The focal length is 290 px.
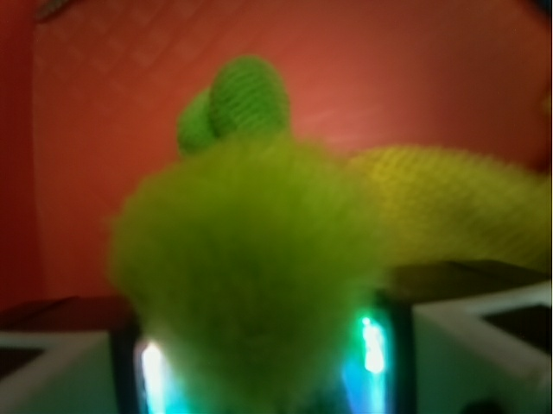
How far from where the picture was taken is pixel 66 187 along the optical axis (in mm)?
91

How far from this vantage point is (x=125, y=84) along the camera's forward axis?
9.0 centimetres

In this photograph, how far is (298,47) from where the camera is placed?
0.292 ft

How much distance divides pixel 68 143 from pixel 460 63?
132 millimetres

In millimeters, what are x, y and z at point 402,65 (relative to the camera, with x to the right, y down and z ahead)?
(45, -47, 89)

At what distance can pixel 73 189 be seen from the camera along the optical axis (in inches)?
3.57

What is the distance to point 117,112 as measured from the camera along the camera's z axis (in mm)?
90

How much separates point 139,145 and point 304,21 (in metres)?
0.066

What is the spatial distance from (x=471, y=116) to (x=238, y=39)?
7.9cm

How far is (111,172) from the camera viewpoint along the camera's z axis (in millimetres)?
90

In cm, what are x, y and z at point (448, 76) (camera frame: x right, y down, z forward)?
(6.0, -4.4, 8.8)

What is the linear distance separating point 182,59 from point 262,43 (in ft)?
0.085

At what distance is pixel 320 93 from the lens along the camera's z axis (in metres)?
0.089

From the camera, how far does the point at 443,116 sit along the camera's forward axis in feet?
0.289

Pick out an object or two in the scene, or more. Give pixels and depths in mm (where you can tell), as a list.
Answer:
- tray (111, 111): 90 mm
- green animal (247, 267)
- cloth (450, 203)
